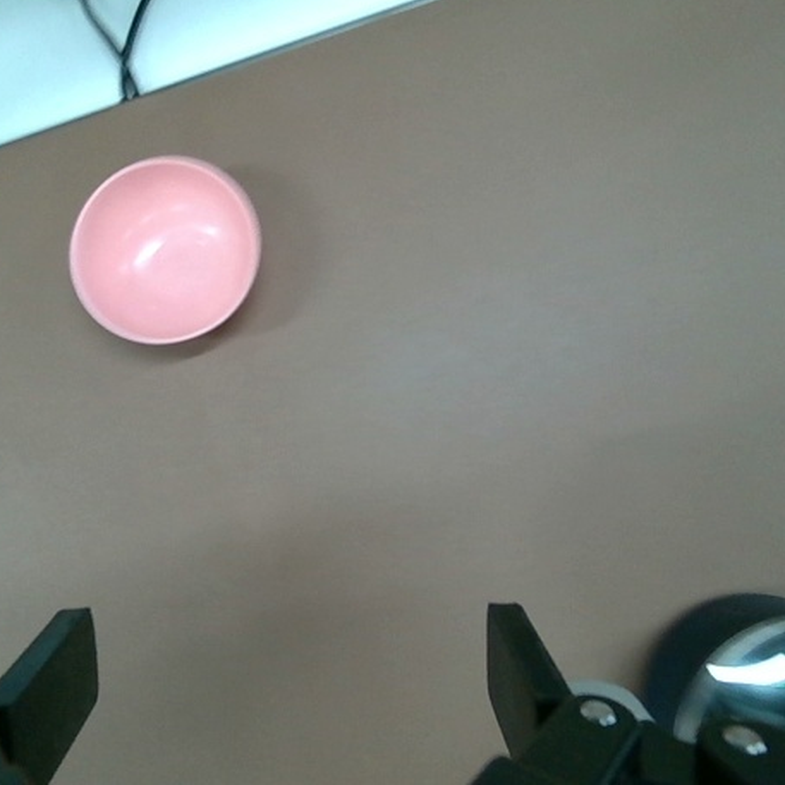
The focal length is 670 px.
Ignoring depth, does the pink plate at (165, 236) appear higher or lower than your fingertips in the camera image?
higher
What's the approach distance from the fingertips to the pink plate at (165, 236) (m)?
0.365
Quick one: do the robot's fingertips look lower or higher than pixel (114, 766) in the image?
higher
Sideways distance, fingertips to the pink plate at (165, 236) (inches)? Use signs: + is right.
-4.6
